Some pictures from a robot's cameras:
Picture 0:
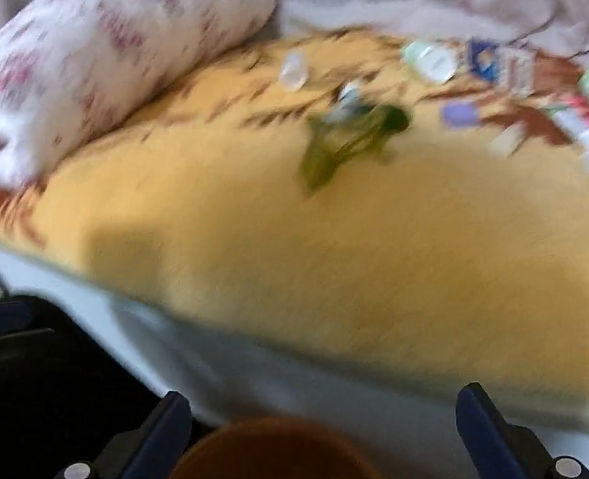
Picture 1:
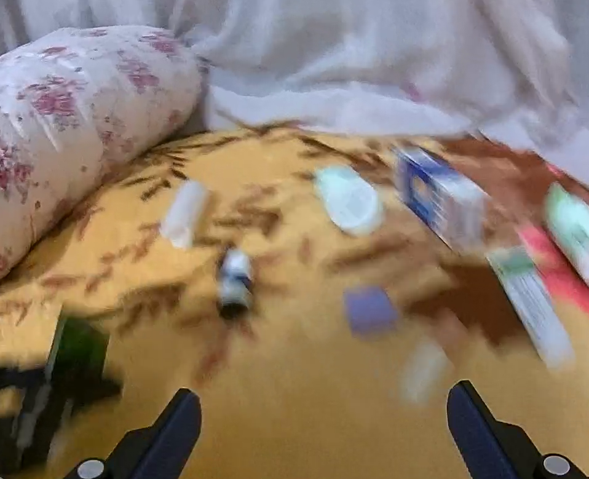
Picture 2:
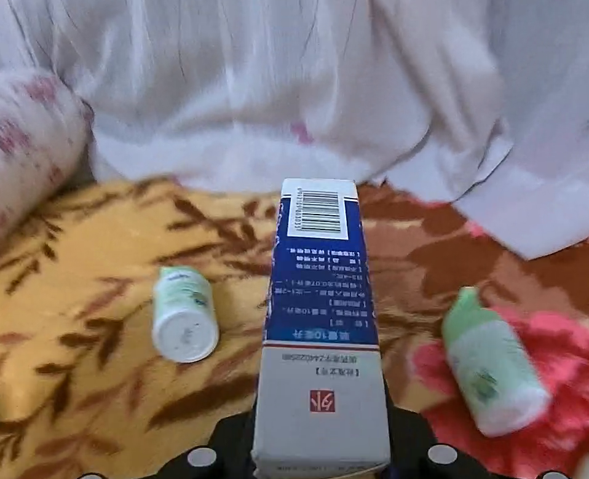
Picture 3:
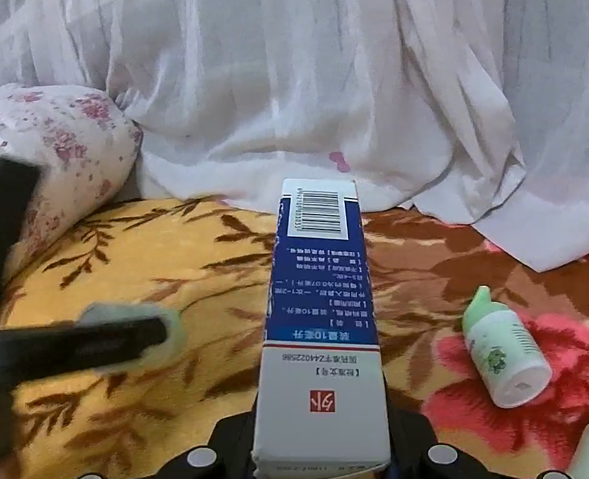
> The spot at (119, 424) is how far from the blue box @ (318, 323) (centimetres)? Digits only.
23.6
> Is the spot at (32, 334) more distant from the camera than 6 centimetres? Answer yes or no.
yes
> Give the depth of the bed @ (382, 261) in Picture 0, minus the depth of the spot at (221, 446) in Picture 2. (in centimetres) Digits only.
8.5
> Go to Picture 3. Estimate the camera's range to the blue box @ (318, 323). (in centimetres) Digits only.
9.6
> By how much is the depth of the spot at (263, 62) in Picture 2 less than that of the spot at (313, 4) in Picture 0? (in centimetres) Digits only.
27.5
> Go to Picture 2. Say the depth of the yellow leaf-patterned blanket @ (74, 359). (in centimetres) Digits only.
26.5
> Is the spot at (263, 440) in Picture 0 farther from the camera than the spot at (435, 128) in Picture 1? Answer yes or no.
no
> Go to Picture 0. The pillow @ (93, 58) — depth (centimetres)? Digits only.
38.0
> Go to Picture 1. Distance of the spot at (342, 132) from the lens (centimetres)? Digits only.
55.5
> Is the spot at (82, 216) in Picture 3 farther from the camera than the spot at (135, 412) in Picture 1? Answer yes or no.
yes
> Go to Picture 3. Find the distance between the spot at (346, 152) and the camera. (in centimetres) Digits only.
49.6
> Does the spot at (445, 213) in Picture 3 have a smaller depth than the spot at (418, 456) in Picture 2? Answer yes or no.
no
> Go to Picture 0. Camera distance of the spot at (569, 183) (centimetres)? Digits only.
18.6
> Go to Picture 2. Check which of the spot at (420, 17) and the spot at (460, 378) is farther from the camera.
spot at (420, 17)
